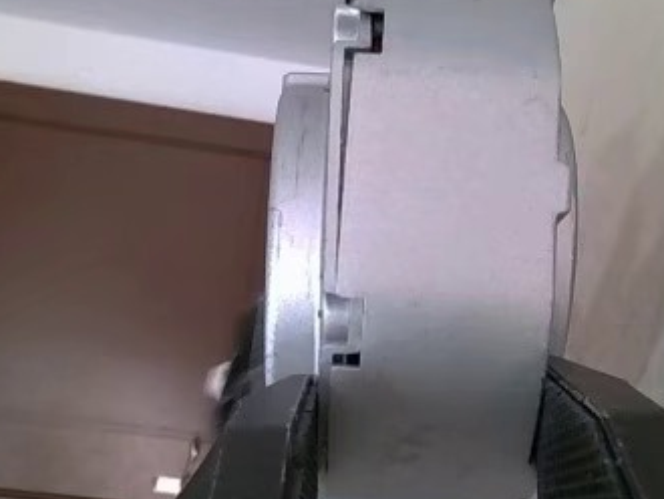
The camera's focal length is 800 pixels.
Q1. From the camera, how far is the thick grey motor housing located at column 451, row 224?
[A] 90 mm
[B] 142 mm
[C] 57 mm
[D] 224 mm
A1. A

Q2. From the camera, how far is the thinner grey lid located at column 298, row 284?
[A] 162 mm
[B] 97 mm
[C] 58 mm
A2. B

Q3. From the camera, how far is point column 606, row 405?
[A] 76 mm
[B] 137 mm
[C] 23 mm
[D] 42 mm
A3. A

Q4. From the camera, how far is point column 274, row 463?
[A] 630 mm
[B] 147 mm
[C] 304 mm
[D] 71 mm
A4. D

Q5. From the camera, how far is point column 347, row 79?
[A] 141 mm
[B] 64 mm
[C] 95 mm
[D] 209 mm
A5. C

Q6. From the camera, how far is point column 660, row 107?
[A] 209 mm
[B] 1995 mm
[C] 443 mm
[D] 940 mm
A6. A

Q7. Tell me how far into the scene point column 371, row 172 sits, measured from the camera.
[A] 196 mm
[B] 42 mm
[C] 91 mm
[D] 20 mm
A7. C

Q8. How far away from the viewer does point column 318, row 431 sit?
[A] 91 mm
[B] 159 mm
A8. A

